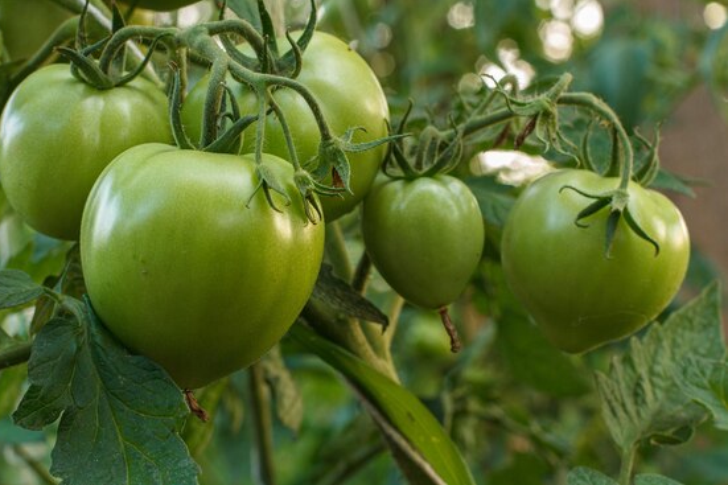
Operator: how far away is the green leaf at (662, 374) from the camera in this shot
Tell me briefly.
Robot: 0.609 m.
Operator: what is distance of the tomato calyx at (613, 217) to the camera
Tell me briefly.
Robot: Estimated at 0.519 m.
Operator: So how far away from us is pixel (190, 218) in this picture? Tell me briefly.
Robot: Depth: 0.447 m.
Operator: Please give distance of the tomato calyx at (613, 217) from pixel (375, 354). Tell me briefly.
Robot: Around 0.134 m.
Operator: Find out if the green sepal at (86, 69) is farther than 0.24 m from the camera
Reply YES or NO.
Robot: YES
Operator: Find the distance between pixel (264, 231) and the green leaf at (662, 374). Tell me briefly.
Robot: approx 0.229 m
Operator: Depth reading at pixel (264, 231)? Tell me briefly.
Robot: Maybe 0.453 m.
